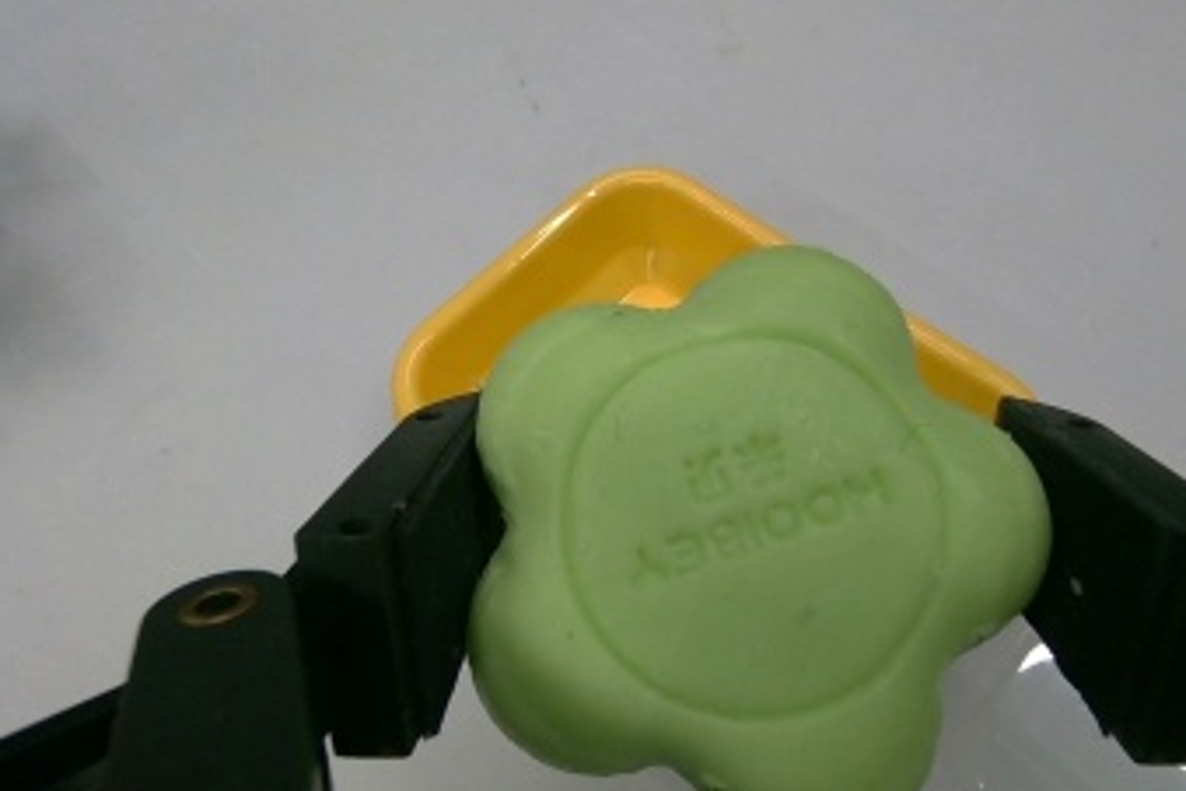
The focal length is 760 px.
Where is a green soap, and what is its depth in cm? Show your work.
Location: (778, 533)
Edge pixels: (480, 435), (1006, 619)
Size in the image = sqrt((1006 - 480)**2 + (619 - 435)**2) = 557 px
Real size ~ 5.5 cm
Depth = focal length * real size / size in the image = 760 * 5.5 / 557 = 7.5 cm
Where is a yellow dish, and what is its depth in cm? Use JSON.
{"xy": [645, 232], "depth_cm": 20.1}
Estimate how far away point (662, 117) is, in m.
0.253
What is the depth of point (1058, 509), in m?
0.082
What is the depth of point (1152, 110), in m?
0.239
